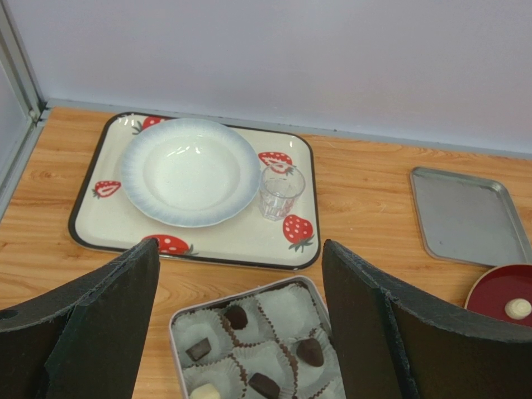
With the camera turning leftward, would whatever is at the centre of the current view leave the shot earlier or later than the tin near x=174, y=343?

Earlier.

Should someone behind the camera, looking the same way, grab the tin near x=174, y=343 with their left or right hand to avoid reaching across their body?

Left.

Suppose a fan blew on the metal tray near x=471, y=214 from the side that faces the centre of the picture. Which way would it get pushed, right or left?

Right.

